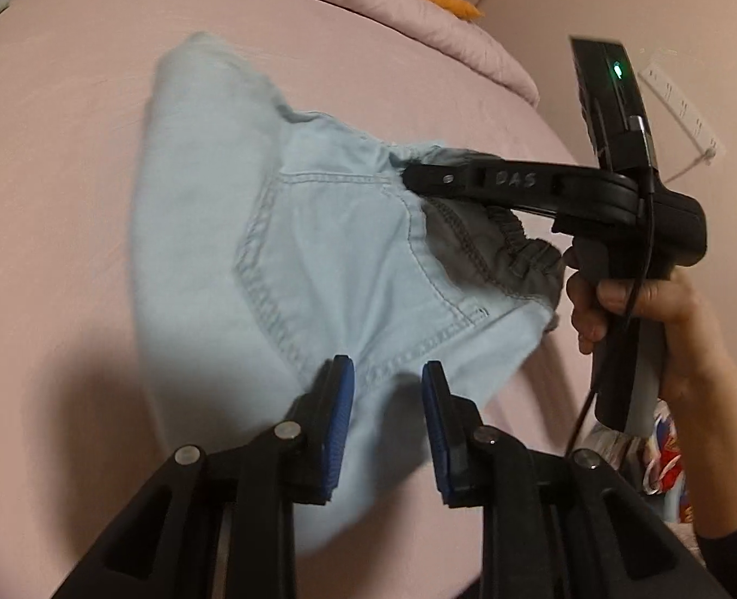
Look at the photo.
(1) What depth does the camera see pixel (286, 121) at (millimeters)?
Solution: Pixel (286, 121) is at a depth of 161 mm.
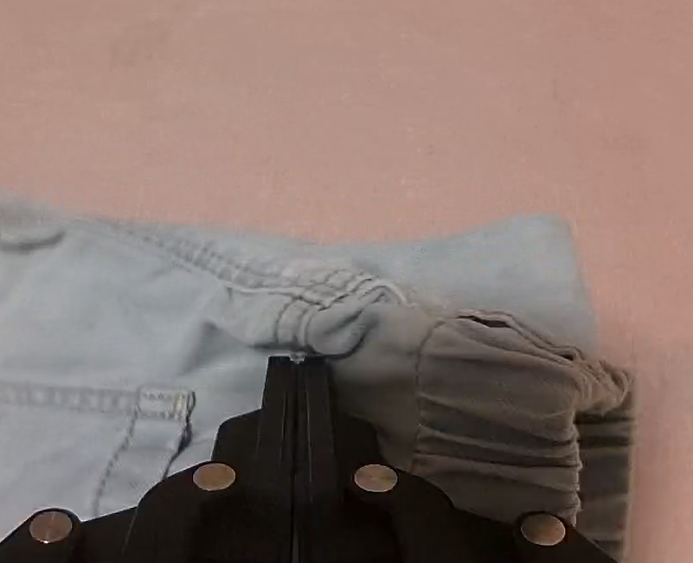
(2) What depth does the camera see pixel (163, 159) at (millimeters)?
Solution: Pixel (163, 159) is at a depth of 166 mm.
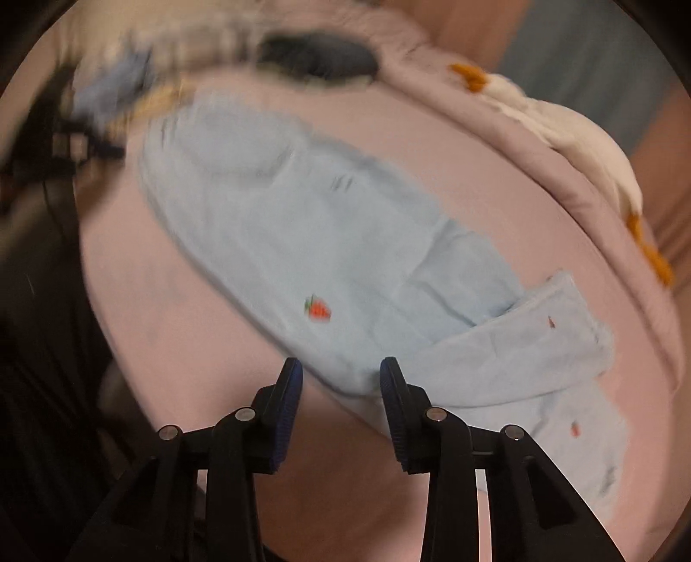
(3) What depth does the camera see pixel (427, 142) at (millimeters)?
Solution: Pixel (427, 142) is at a depth of 419 mm.
